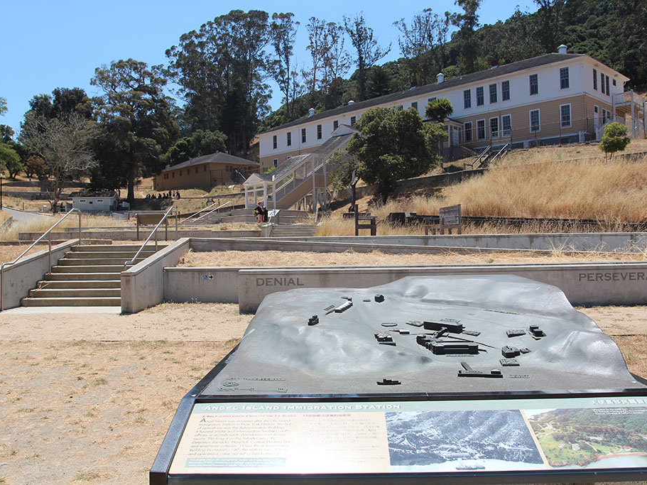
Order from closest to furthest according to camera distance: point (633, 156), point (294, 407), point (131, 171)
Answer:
point (294, 407), point (633, 156), point (131, 171)

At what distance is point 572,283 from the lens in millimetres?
10687

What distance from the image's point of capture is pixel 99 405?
18.6ft

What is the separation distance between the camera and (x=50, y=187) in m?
64.0

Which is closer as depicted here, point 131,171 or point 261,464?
point 261,464

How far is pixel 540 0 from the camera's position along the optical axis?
221ft

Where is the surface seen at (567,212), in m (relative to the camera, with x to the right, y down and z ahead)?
(8.10, -0.99, 17.30)

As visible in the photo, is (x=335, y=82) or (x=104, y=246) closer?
(x=104, y=246)

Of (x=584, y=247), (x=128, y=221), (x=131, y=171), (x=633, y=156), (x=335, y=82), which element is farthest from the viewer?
(x=335, y=82)

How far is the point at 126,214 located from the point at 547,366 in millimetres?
43167

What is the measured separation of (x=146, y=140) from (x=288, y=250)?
162 feet

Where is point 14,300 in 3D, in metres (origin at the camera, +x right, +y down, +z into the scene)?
(-7.29, 1.36, 12.62)

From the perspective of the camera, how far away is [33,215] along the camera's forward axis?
3315cm

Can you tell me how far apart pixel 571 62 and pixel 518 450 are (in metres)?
40.7

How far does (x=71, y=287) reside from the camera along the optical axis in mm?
13509

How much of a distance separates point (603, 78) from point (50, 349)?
42.8m

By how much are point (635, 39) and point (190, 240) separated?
60414 mm

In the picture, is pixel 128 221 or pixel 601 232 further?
pixel 128 221

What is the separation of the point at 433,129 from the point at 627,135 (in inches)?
519

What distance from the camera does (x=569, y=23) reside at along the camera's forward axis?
3028 inches

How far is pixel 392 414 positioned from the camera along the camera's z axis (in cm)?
304

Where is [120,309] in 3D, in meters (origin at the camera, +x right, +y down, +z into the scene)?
(-4.55, 1.50, 11.93)

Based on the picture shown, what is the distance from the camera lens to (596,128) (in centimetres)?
3594
